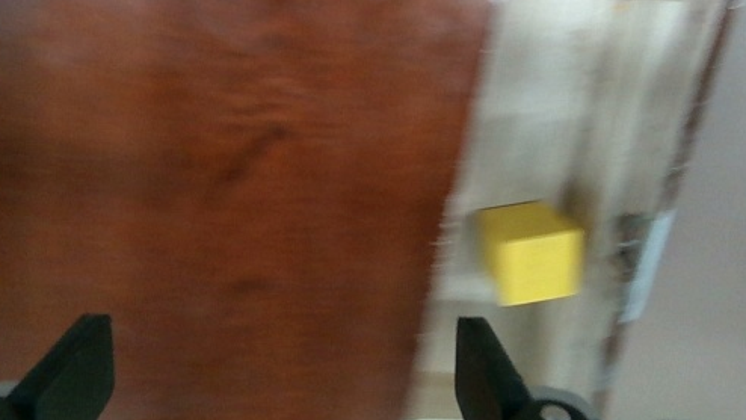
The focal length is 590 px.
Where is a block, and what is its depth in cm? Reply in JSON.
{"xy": [530, 251], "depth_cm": 40.5}
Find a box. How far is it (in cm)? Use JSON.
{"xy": [212, 150], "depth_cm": 29.8}
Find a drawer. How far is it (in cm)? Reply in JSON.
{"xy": [573, 105], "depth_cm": 52.7}
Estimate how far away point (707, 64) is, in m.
0.356
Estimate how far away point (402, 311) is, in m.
0.333
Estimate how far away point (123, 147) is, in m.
0.294
